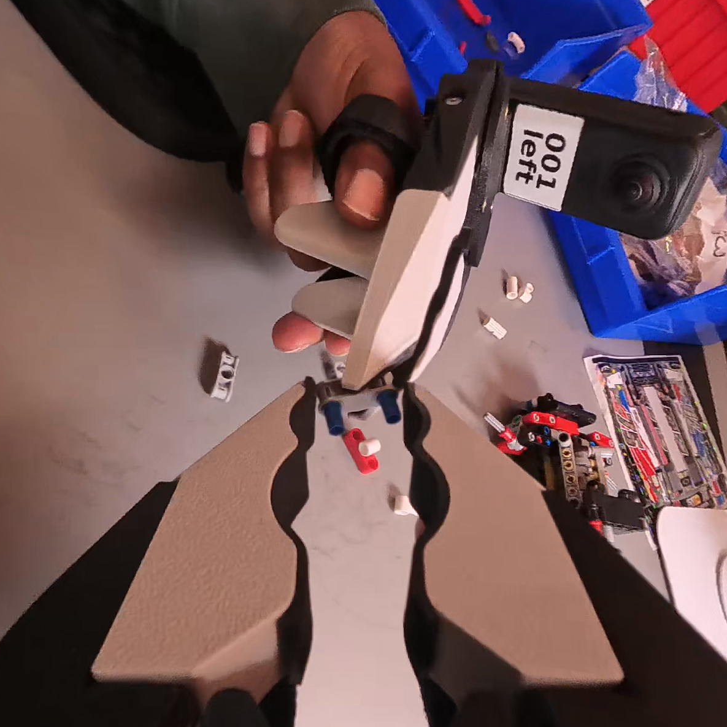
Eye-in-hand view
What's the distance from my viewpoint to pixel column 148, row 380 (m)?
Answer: 0.205 m.
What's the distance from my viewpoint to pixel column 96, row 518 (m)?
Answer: 0.172 m.
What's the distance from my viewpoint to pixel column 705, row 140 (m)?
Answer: 0.195 m.
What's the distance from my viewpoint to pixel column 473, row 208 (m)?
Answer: 0.210 m.
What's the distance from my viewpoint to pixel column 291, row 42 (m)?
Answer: 0.224 m.
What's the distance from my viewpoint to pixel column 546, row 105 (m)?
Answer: 0.221 m.
